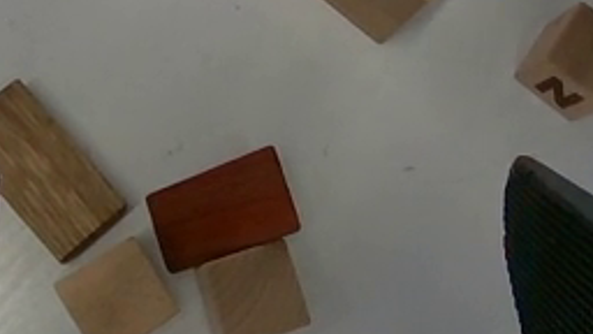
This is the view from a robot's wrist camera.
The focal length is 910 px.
Operator: If you nudge a selection box from the reddish-brown block at [228, 209] to the tan cube at [564, 70] on this image using arrow keys, do you press left or right?
[a] left
[b] right
Robot: [b] right
Operator: If the tan cube at [564, 70] should be pushed toward the reddish-brown block at [228, 209], do the fingers go on its left or right side in the camera image?
[a] right
[b] left
Robot: [a] right
